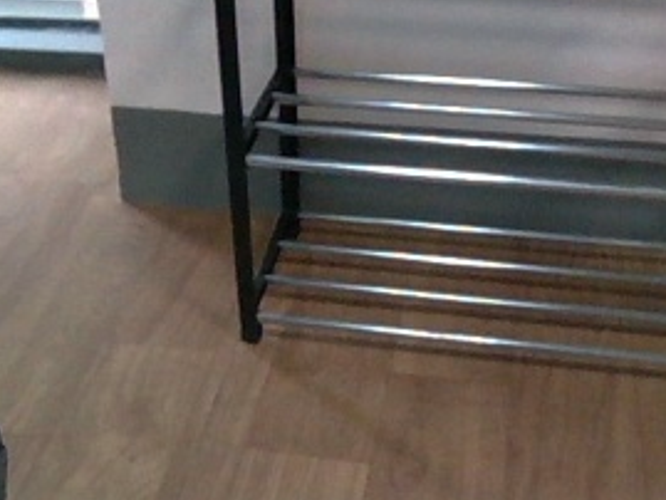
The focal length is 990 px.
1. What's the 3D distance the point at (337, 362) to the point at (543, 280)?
~23.9 centimetres.
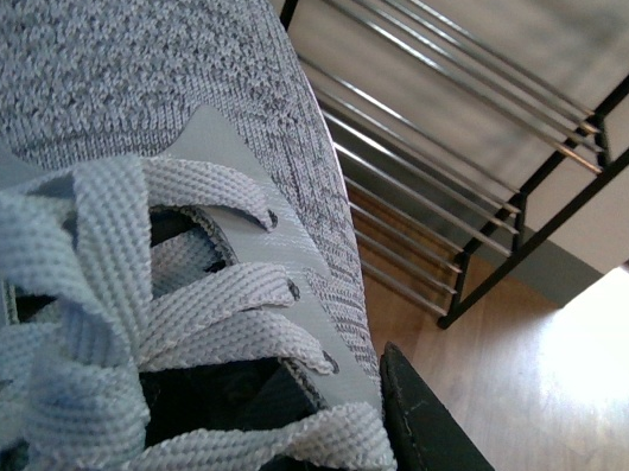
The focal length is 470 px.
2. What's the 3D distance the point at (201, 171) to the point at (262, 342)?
~2.9 centimetres.
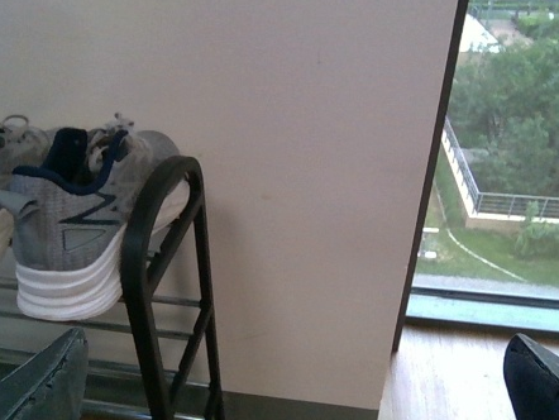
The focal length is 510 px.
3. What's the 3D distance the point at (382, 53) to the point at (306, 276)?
~27.3 centimetres.
